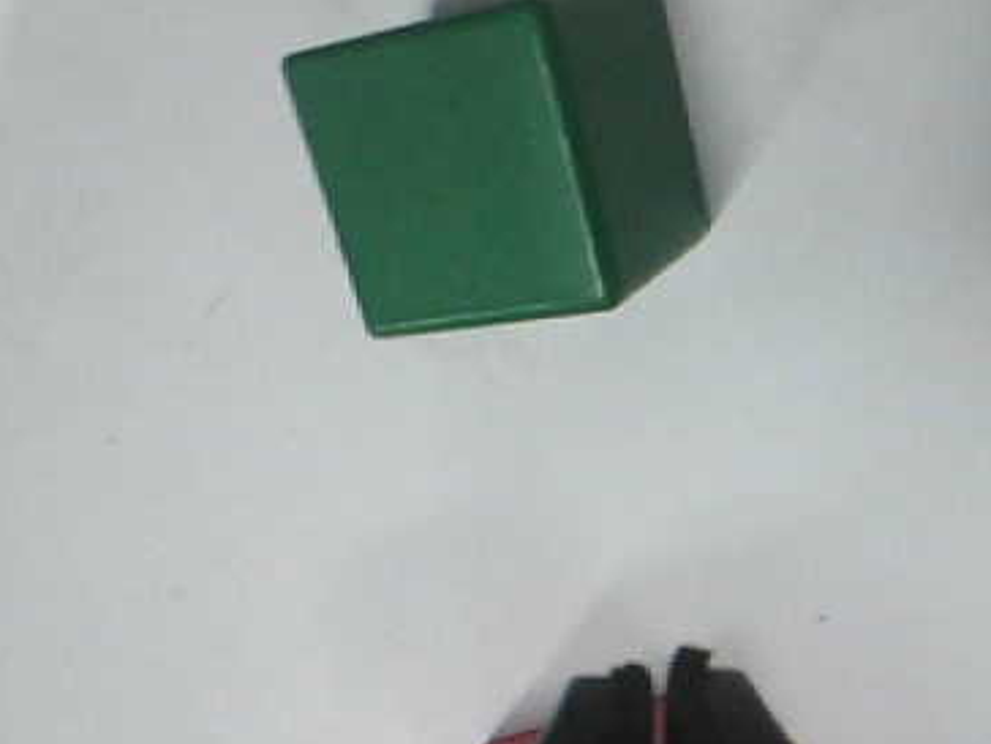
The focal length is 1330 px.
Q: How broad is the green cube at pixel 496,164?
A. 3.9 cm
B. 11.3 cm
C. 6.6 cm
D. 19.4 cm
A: C
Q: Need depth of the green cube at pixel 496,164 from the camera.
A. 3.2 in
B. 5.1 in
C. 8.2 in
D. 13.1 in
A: C
